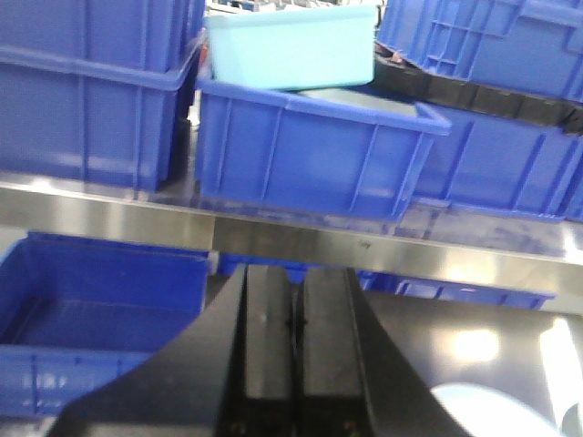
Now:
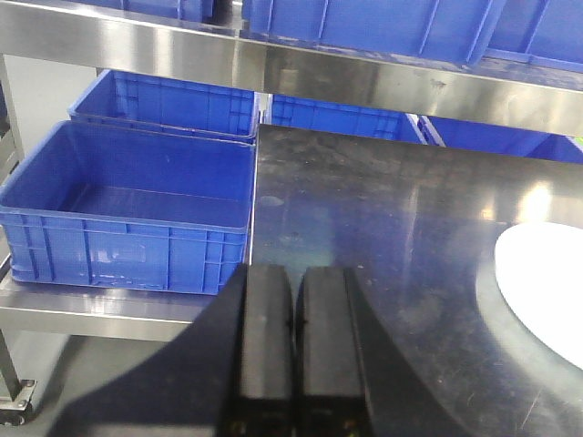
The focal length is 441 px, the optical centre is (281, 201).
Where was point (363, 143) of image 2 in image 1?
hidden
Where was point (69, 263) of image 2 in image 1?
[15, 391]
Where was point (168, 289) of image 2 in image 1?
hidden
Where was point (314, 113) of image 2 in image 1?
hidden
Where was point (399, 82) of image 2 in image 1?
[331, 243]
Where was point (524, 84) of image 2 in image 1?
[439, 244]
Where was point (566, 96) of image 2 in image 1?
[473, 253]
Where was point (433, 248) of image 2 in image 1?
hidden
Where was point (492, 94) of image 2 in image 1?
[412, 251]
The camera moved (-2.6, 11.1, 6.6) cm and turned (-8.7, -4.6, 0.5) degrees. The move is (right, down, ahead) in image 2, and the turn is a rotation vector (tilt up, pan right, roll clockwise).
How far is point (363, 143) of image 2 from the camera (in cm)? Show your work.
Same point in image 1: hidden, so can't triangulate
Depth by eye ≈ 56.7 cm
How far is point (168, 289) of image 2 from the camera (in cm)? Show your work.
Same point in image 1: hidden, so can't triangulate
Depth by eye ≈ 85.5 cm
